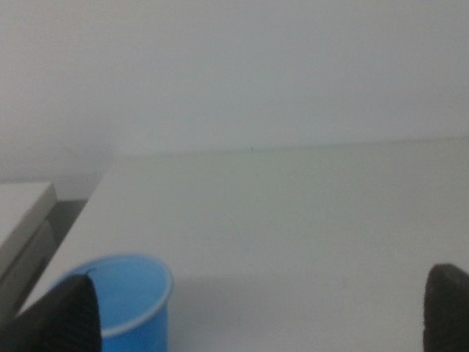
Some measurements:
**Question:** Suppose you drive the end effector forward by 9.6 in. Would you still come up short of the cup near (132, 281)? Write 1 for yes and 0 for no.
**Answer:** 0

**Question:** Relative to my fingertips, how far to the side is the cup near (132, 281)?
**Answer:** Left by 2.9 in

